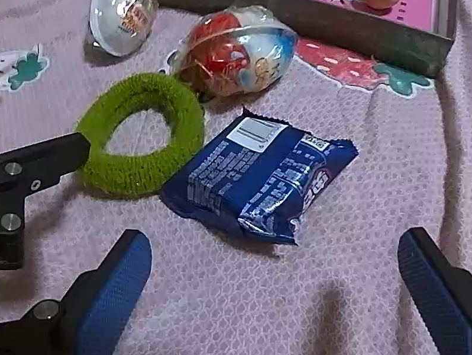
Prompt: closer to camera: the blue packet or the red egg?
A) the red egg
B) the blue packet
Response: B

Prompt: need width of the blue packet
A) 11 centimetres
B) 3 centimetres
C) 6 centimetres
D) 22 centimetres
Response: C

